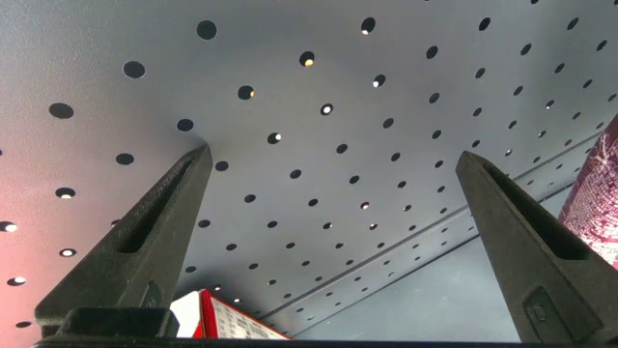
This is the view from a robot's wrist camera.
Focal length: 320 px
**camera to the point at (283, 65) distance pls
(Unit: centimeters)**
The camera is 11.0 centimeters from the point at (283, 65).

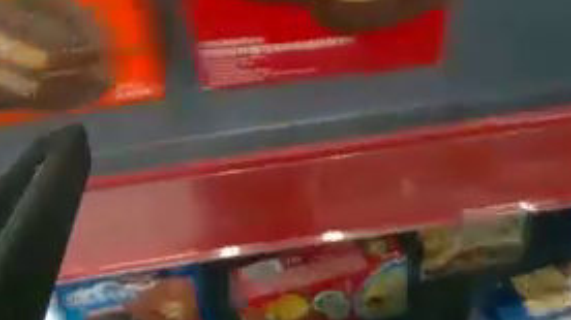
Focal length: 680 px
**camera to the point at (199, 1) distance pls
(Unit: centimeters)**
The camera is 23.5 centimeters from the point at (199, 1).

